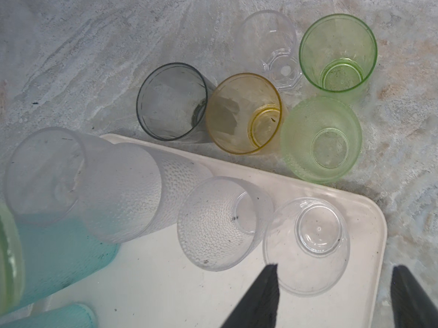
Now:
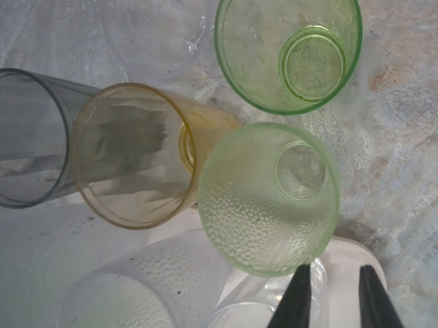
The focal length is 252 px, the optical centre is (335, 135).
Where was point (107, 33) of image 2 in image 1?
[208, 56]
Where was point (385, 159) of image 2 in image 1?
[387, 144]
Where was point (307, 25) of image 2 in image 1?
[340, 57]
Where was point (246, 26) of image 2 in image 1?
[311, 51]
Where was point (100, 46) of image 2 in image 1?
[202, 64]
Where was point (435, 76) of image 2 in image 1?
[420, 92]
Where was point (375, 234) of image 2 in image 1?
[379, 196]
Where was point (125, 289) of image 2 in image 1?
[228, 189]
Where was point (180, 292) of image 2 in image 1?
[258, 198]
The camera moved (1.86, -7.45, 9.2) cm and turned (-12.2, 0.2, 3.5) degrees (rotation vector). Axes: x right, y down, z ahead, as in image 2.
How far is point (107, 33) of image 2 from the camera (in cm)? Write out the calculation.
In image 1: (208, 56)
Lens distortion: small, but non-square pixels can throw off triangulation
Depth: about 21.7 cm
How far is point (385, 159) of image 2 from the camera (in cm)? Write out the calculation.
In image 1: (387, 144)
Lens distortion: small
Corrected for the turn = (387, 144) rotated by (12.2, -0.2, -3.5) degrees = (386, 87)
Parallax in y = 87 - 159 = -72 px
Pixels from centre = 87 - 135 = -48 px
Depth = (focal length * move down - pixels from centre * move ahead) / parallax = (252 * (-7.45) - (-48) * 9.2) / (-72) = (-1877.4 - (-441.6)) / (-72) = -1435.8 / (-72) = 19.9 cm
